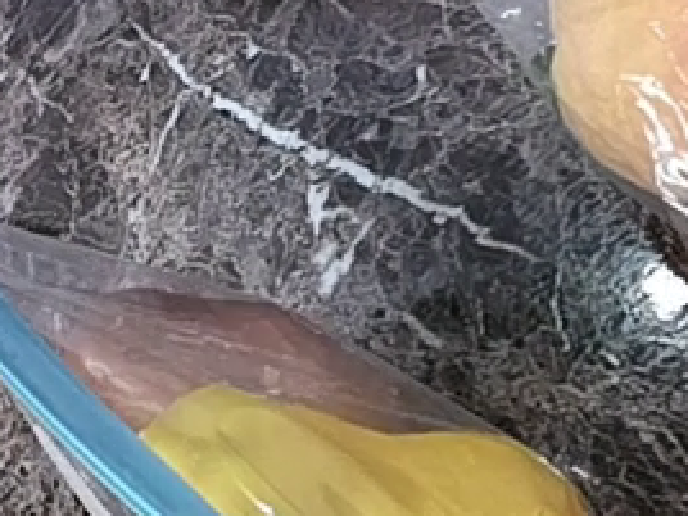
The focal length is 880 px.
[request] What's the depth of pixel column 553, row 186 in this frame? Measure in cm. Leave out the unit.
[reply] 24.1
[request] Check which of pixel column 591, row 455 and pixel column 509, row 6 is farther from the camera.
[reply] pixel column 509, row 6
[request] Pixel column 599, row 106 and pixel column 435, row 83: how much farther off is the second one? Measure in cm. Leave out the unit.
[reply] 11.6
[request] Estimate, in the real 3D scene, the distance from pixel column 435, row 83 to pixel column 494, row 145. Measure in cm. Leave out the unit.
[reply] 3.8
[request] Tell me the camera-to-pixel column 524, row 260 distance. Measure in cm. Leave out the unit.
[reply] 23.7
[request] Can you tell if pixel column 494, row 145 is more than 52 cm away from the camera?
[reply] no
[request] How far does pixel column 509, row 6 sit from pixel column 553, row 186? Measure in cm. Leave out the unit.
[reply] 6.5
